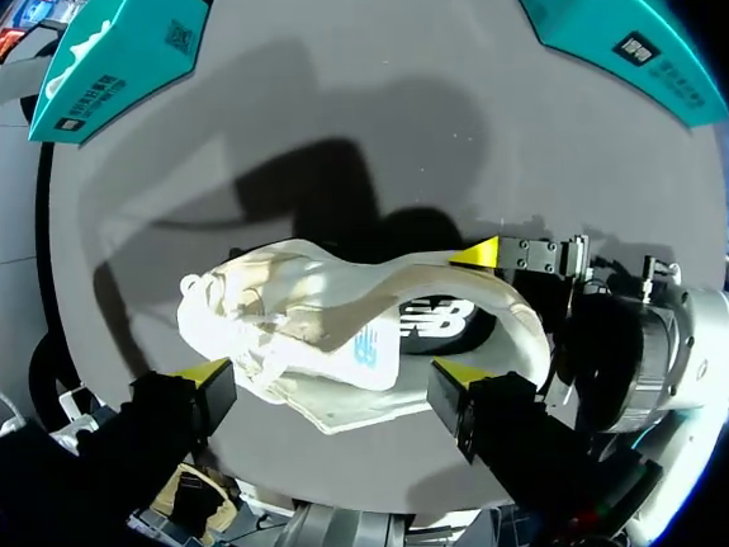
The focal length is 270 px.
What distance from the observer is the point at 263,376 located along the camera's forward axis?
0.14 meters

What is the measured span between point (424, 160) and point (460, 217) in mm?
55

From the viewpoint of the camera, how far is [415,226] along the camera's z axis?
212 millimetres

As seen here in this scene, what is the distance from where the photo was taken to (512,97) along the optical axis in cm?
17.5

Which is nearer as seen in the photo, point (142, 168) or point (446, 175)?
point (446, 175)

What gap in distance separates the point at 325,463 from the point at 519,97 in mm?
454

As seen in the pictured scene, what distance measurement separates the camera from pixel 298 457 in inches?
11.07

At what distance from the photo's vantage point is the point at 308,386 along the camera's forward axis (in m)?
0.15

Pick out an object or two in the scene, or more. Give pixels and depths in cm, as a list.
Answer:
- dark insole (434, 319): 18.2 cm

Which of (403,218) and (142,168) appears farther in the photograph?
(142,168)

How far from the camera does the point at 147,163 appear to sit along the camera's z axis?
23.4cm

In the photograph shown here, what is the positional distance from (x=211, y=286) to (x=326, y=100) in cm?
18.3

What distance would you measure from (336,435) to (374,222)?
234mm

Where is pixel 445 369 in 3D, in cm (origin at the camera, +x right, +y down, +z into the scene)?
(3.1, 3.6, 9.3)

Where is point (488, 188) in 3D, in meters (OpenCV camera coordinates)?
(0.103, -0.069, 0.197)

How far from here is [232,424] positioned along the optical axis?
0.29 m

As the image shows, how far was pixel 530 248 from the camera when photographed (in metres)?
0.15

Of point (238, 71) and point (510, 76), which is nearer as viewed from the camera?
point (510, 76)
